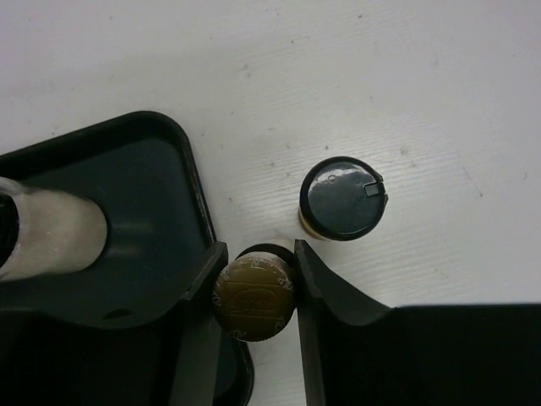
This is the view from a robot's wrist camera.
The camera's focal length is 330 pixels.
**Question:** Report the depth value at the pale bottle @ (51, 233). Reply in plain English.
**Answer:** That's 20.5 cm.

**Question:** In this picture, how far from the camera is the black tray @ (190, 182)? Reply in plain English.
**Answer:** Estimated at 24.6 cm.

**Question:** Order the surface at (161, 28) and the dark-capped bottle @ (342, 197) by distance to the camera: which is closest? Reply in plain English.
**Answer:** That's the dark-capped bottle @ (342, 197).

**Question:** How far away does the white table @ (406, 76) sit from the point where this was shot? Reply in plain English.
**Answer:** 26.9 cm, roughly.

